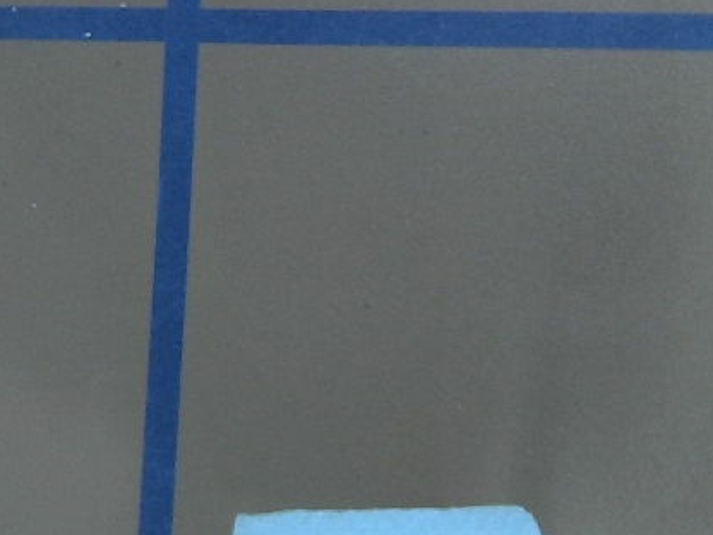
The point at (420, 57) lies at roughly 0.22 m from the camera.
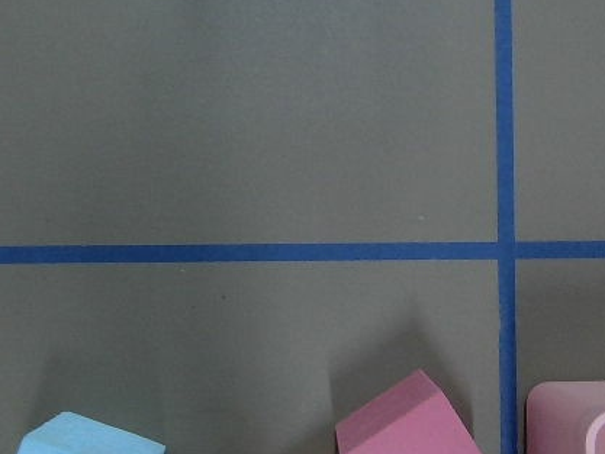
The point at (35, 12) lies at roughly 0.40 m from the camera.
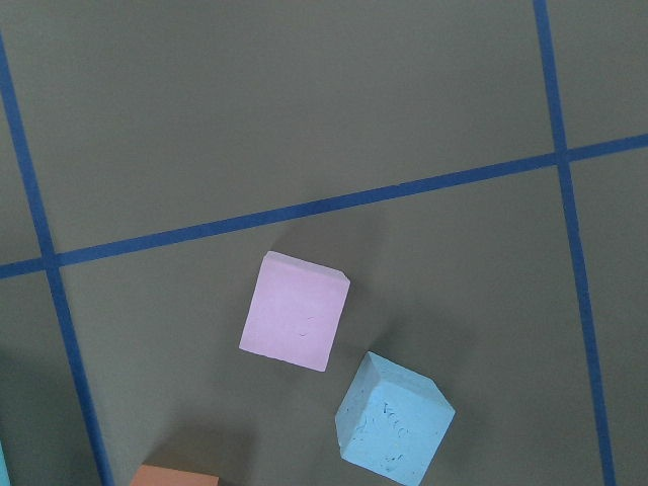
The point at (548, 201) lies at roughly 0.37 m from the camera.
